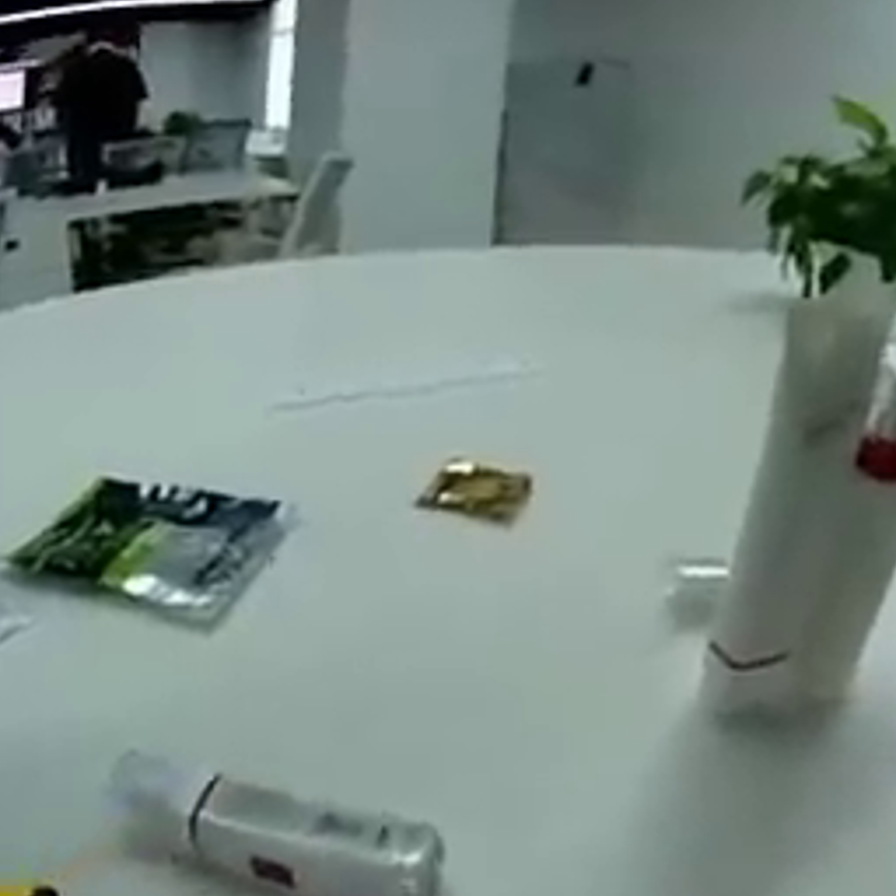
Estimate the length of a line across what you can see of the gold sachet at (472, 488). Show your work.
True size ~ 6.3 cm
Edges: (432, 481), (525, 499)
Size in the image = sqrt((525 - 432)**2 + (499 - 481)**2) = 95 px
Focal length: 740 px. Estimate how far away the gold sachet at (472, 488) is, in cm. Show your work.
Distance from the camera = focal length * true size / size in the image = 740 * 6.3 / 95 = 49.1 cm
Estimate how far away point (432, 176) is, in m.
2.848
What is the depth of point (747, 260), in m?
1.470
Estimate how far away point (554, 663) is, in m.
0.352
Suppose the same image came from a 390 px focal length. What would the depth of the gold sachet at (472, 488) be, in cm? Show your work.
Distance from the camera = focal length * true size / size in the image = 390 * 6.3 / 95 = 25.9 cm
